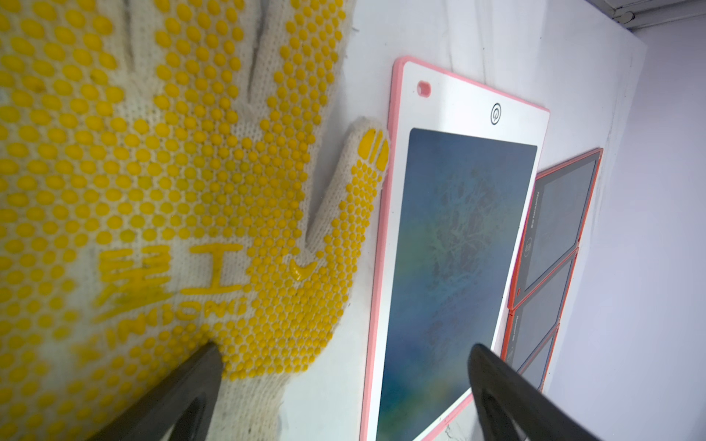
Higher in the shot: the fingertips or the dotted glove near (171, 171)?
the dotted glove near (171, 171)
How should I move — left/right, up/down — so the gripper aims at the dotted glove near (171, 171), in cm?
left: 4.8 and up: 6.8
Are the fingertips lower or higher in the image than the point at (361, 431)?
higher
